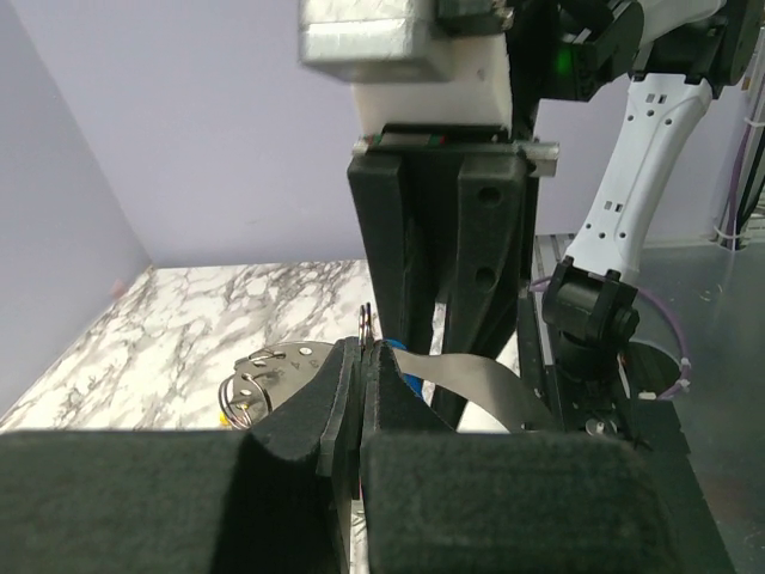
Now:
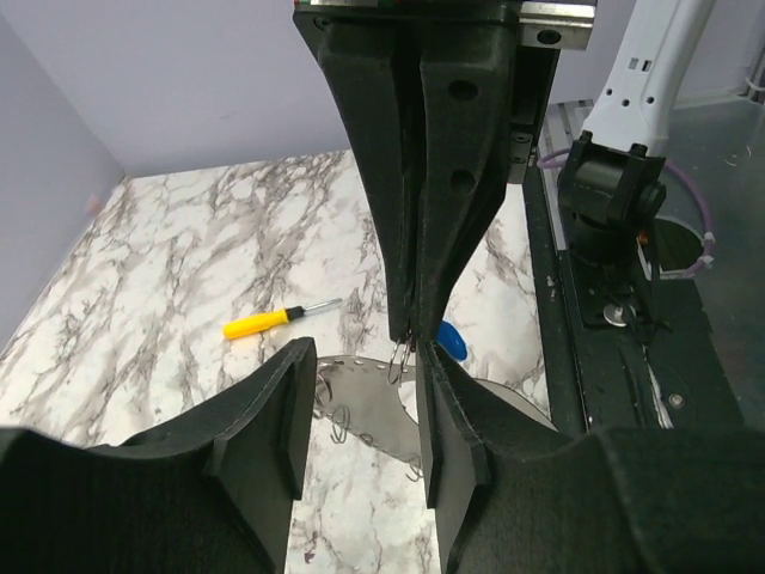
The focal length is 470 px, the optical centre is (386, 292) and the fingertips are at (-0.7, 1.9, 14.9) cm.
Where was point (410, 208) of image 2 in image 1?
[410, 301]
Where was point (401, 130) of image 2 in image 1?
[404, 233]
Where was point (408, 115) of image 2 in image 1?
[409, 223]
